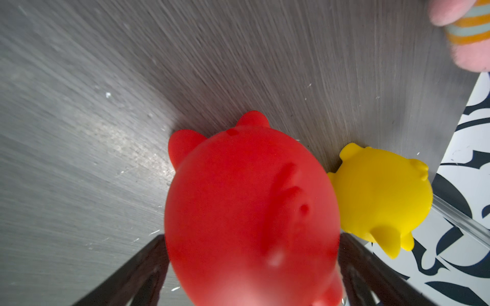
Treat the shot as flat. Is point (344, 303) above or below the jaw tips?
Below.
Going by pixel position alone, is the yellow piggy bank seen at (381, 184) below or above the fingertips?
Above.
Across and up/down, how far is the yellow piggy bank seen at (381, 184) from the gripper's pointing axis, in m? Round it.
0.15 m to the right, 0.03 m down.
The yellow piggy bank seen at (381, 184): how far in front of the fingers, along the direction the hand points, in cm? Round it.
9 cm.
